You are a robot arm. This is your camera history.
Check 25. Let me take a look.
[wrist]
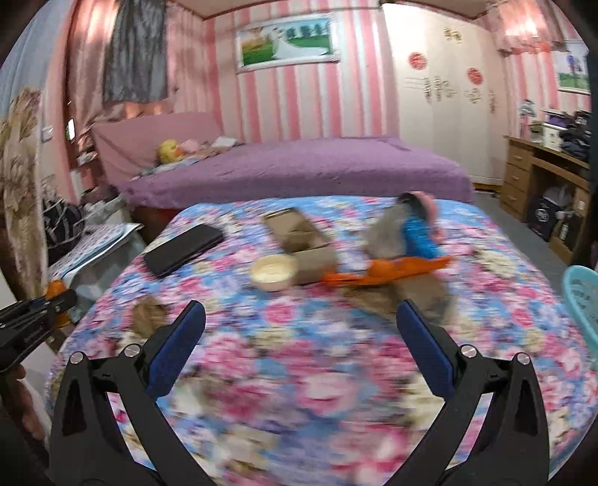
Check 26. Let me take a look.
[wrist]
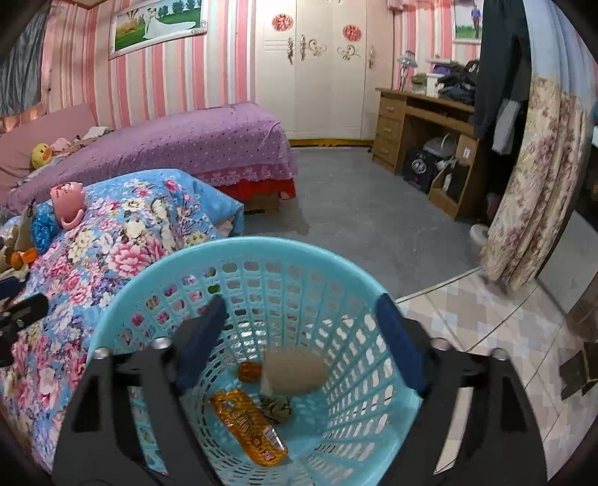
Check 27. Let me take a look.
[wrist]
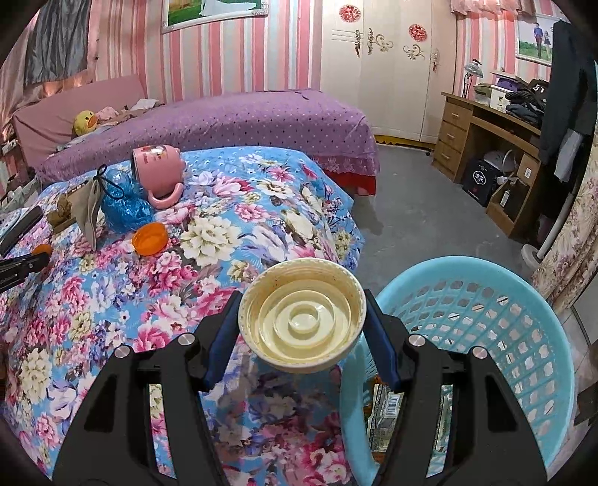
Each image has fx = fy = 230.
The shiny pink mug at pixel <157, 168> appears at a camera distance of 24.6 cm.
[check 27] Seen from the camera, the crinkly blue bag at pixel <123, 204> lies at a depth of 20.8 cm.
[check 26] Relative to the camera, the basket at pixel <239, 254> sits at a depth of 23.0 cm.
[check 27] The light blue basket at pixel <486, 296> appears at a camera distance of 18.6 cm.
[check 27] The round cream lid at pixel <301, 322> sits 10.2 cm from the camera.
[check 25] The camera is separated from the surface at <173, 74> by 161.9 cm.
